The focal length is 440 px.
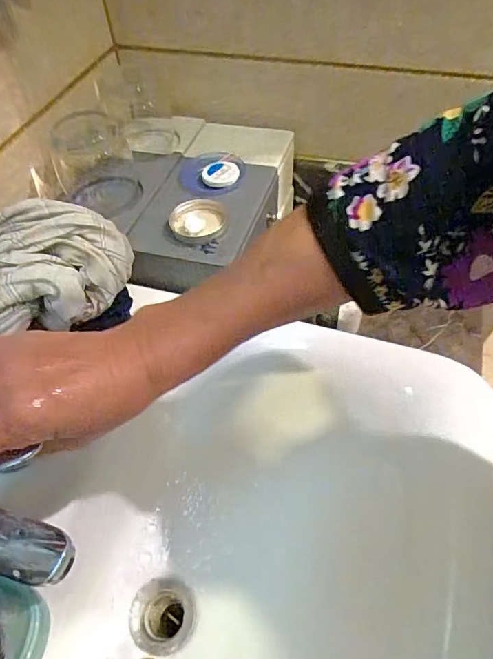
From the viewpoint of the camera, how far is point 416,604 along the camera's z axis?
1.086 ft

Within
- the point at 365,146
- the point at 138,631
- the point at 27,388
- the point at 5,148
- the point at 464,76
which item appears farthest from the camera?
the point at 365,146

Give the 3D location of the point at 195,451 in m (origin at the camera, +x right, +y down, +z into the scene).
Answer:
(-0.053, 0.127, 0.441)

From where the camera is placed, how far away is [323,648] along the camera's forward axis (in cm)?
33.4

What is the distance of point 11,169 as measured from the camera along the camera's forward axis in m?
0.447

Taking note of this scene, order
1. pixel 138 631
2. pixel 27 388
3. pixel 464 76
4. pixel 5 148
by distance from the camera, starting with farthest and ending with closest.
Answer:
1. pixel 464 76
2. pixel 5 148
3. pixel 138 631
4. pixel 27 388

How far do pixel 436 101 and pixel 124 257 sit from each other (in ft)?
1.272

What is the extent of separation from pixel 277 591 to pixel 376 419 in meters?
0.175

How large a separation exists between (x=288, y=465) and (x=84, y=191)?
1.244 ft

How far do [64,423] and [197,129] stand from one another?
1.543 feet

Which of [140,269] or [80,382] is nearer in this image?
[80,382]

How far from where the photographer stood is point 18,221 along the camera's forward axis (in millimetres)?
336

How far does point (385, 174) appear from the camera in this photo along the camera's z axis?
0.228 meters

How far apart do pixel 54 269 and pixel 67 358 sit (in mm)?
130

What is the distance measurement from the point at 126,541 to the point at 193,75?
1.851ft

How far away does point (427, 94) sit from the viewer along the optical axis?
50.4 centimetres

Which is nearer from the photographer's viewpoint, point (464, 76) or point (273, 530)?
point (273, 530)

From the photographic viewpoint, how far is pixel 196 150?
54.7 centimetres

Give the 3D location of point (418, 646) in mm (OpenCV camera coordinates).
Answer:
(128, 235, 314)

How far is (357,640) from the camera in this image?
33.1 centimetres

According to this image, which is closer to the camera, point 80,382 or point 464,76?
point 80,382

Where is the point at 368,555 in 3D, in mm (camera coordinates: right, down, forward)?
(104, 192, 363)

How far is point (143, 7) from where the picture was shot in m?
0.525
